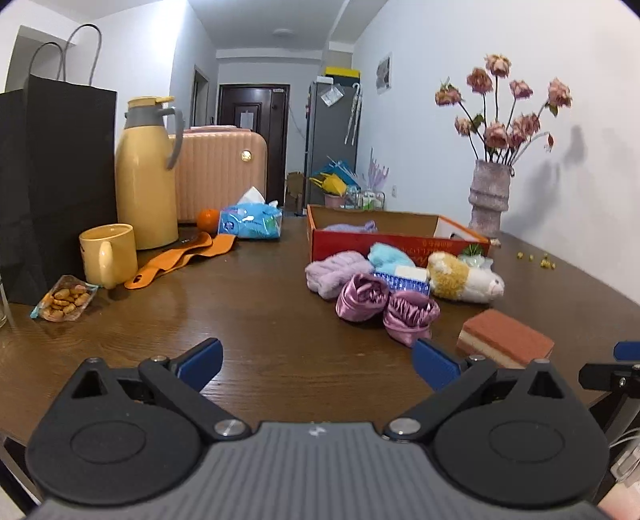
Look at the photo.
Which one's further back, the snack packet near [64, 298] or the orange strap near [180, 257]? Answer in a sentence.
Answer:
Out of the snack packet near [64, 298] and the orange strap near [180, 257], the one further from the camera is the orange strap.
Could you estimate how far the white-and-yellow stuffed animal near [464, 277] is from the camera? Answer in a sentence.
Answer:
The depth of the white-and-yellow stuffed animal near [464, 277] is 15.1 inches.
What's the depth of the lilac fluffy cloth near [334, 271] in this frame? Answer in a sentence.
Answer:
Along the camera's viewing axis, the lilac fluffy cloth near [334, 271] is 15.4 inches out.
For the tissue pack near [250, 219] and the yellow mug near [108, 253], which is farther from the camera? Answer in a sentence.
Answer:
Of the tissue pack near [250, 219] and the yellow mug near [108, 253], the one sitting further away is the tissue pack.
